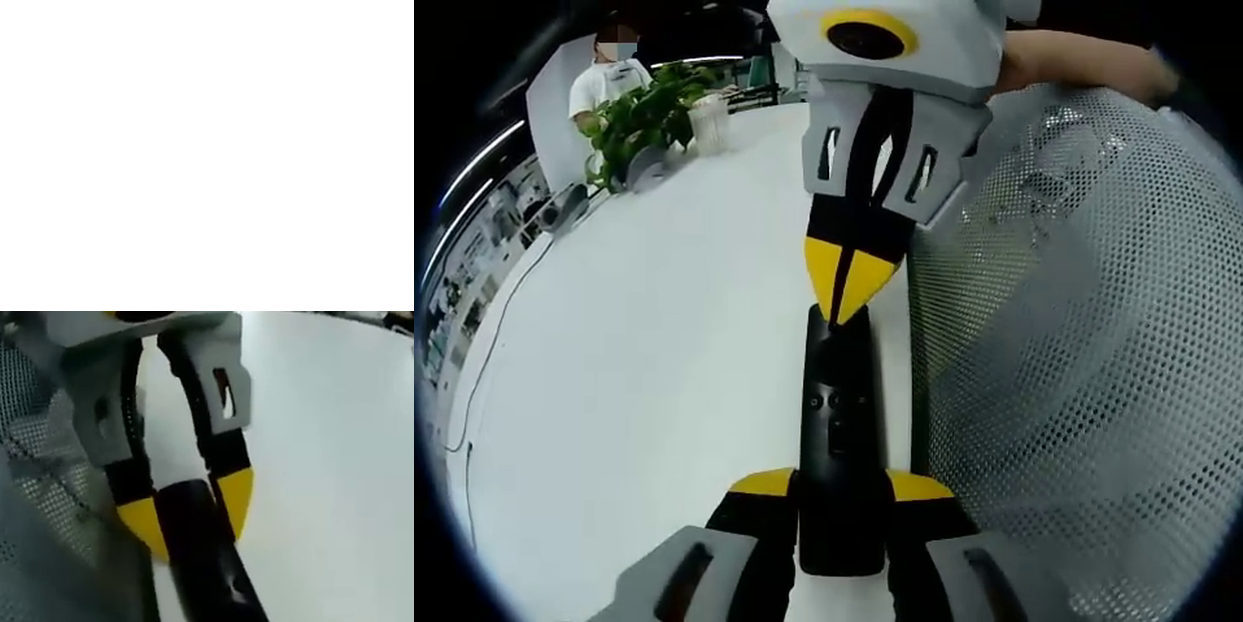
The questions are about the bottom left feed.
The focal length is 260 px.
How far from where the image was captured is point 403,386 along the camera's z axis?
340mm

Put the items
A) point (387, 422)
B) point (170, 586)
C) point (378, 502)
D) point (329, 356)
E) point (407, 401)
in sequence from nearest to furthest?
point (170, 586) → point (378, 502) → point (387, 422) → point (407, 401) → point (329, 356)

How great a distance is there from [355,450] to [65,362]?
23.9cm

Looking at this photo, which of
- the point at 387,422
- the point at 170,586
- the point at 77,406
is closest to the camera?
the point at 77,406

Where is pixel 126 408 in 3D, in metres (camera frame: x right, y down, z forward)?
(-0.043, -0.033, 0.135)

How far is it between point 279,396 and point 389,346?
0.478 meters

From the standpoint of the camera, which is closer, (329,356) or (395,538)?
(395,538)

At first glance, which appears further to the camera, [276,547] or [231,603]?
[276,547]

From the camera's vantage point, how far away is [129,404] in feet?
0.448

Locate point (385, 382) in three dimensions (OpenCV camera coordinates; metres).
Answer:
(0.265, -0.154, 0.339)

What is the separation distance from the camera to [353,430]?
0.247 m

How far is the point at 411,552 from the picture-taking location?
14.7 centimetres

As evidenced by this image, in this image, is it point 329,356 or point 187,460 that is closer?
point 187,460

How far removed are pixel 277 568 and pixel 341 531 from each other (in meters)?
0.057

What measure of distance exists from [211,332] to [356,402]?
245 mm

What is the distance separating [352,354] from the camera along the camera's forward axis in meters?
0.413

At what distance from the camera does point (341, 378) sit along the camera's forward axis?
33.4cm

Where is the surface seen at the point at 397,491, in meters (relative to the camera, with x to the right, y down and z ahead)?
(0.165, 0.013, 0.189)

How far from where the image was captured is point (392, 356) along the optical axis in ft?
1.462

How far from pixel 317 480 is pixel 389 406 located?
0.200 meters

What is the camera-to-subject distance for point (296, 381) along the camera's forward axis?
316 millimetres

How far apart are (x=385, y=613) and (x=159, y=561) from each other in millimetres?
154

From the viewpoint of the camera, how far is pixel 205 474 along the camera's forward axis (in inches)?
8.15
